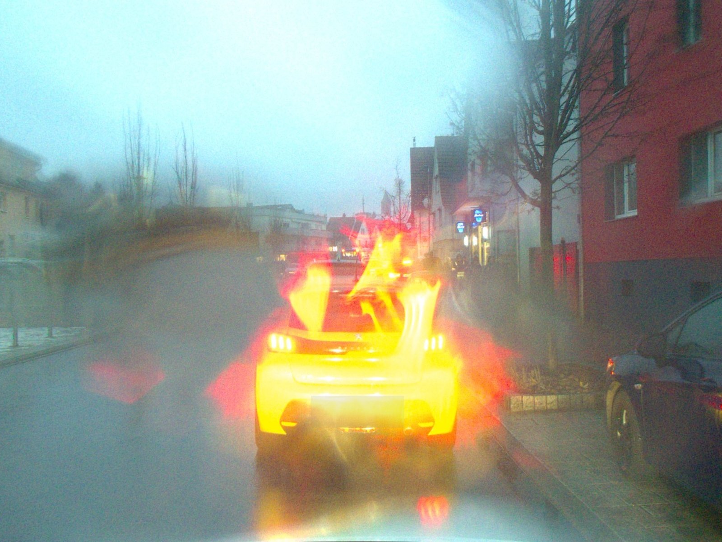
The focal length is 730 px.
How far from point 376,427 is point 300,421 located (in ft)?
1.90

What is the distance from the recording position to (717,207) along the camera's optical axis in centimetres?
1170

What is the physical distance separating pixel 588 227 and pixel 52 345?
1215cm

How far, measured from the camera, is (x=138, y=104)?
2390 cm

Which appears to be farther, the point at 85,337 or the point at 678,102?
the point at 85,337

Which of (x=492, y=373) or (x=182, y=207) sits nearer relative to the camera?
(x=492, y=373)

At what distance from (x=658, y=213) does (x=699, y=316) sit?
33.0 feet

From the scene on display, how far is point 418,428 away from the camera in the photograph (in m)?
5.64

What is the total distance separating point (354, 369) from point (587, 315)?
14.4 meters

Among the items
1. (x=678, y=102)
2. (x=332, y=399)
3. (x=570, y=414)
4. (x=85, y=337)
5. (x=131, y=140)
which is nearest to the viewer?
(x=332, y=399)

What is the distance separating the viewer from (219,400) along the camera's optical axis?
8.40 meters

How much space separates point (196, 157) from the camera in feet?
98.8

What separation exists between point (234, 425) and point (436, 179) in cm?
4844

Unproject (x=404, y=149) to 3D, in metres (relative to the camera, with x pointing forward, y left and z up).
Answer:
(5.81, -0.35, 0.93)

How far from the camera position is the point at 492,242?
29.0 m

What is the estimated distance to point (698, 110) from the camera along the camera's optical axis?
12218mm

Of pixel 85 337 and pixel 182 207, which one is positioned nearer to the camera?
pixel 85 337

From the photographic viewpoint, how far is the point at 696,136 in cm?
1281

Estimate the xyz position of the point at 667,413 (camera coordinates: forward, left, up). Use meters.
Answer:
(4.61, -1.93, -0.86)

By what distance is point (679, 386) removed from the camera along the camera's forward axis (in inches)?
173

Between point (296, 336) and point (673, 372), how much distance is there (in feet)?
8.99

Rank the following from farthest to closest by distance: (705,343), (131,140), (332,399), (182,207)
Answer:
(182,207)
(131,140)
(332,399)
(705,343)

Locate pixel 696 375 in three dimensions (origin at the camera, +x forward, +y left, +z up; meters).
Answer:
(4.28, -1.96, -0.58)
